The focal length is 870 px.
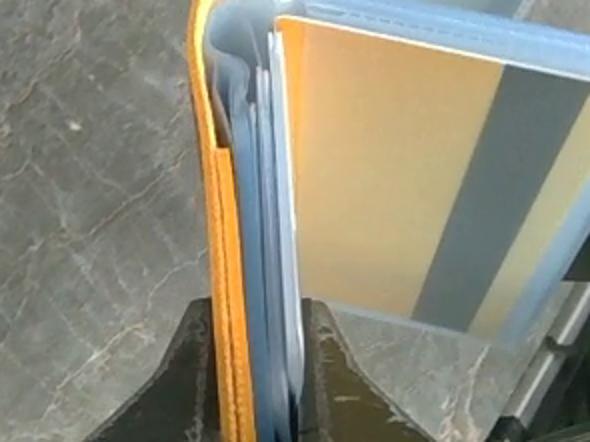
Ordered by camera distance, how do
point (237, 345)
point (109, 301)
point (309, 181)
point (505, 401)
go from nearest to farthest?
point (237, 345)
point (309, 181)
point (109, 301)
point (505, 401)

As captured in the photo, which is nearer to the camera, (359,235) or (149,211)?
(359,235)

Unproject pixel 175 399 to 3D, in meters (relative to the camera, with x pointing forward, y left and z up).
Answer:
(0.099, 0.014, -0.020)

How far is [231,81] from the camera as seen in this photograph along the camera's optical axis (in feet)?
0.377

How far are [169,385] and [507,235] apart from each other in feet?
0.241

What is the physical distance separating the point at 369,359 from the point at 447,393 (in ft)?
0.179

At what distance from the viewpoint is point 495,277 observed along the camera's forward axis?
163mm

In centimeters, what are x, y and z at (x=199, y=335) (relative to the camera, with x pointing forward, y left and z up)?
(12.0, 1.3, -1.6)

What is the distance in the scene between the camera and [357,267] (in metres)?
0.160

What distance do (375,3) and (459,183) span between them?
0.118 feet

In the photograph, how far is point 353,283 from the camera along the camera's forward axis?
16.3cm

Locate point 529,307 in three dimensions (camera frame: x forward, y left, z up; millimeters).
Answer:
(171, -46, -17)

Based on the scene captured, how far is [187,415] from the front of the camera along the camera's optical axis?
3.71 inches

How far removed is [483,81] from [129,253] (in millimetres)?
193

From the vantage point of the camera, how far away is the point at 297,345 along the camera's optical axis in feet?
0.339

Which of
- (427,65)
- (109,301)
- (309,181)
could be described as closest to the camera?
(427,65)

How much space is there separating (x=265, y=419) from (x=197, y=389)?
0.035ft

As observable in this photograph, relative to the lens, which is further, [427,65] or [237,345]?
[427,65]

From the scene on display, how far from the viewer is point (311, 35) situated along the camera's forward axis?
0.122 metres

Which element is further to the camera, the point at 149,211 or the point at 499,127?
the point at 149,211

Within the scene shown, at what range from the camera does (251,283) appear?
0.104m

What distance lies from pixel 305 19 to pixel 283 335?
0.045 metres

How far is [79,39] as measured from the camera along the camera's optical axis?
298 millimetres
